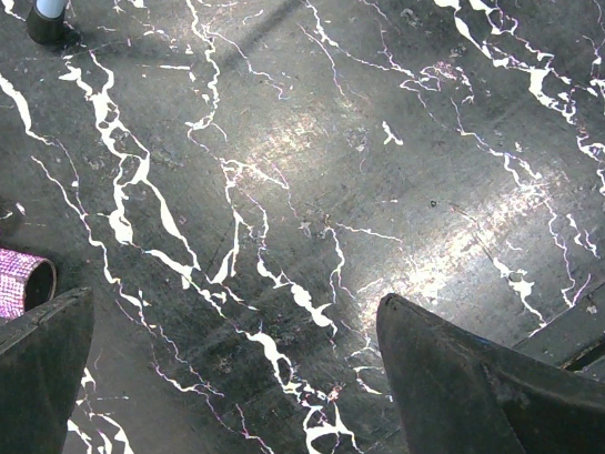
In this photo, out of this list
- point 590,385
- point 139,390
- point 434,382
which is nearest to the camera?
point 590,385

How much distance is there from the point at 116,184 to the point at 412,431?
0.214 meters

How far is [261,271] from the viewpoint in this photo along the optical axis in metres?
0.270

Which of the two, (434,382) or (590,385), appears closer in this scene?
(590,385)

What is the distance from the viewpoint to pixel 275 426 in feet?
0.880

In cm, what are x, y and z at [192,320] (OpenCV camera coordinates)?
(-6.3, 5.4, 26.9)

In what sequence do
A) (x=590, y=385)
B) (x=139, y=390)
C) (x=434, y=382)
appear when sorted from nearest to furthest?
(x=590, y=385) → (x=434, y=382) → (x=139, y=390)

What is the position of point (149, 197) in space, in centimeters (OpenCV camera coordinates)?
(-8.9, -1.7, 27.0)

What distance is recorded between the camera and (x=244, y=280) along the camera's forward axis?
0.885 ft

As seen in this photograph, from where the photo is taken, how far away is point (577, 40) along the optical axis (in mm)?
275

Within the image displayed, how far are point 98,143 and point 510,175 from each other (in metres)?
0.231

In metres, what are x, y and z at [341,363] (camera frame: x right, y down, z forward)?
(0.021, 0.076, 0.270)

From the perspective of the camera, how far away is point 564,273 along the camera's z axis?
10.73 inches

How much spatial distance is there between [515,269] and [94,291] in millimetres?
235

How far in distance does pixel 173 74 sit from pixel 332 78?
0.090 meters

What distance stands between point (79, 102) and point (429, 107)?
199mm

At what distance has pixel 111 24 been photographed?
271mm

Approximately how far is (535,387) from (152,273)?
0.225 metres

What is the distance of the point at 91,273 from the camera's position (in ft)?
0.880

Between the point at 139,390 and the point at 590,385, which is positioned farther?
the point at 139,390

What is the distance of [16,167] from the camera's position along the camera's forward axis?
26.9 cm

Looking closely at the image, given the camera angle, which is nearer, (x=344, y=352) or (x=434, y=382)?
(x=434, y=382)

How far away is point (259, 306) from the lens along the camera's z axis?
0.270 m
